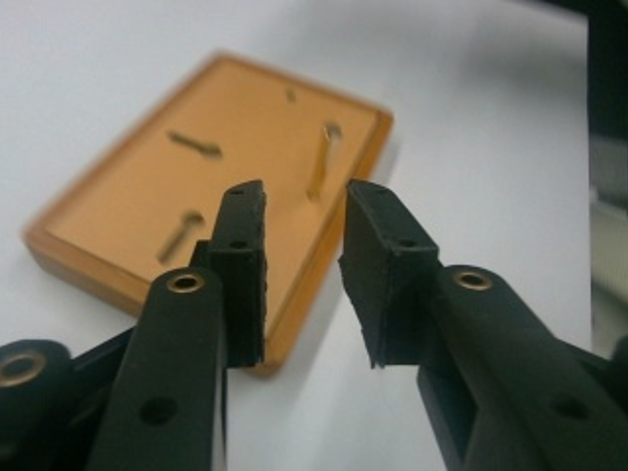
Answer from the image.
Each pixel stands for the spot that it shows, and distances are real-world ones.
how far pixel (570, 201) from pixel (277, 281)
The distance is about 8.5 in.
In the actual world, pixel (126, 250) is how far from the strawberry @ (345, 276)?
I don't see the strawberry anywhere in the frame.
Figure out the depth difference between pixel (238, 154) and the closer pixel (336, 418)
2.4 in behind.
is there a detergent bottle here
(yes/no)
No.
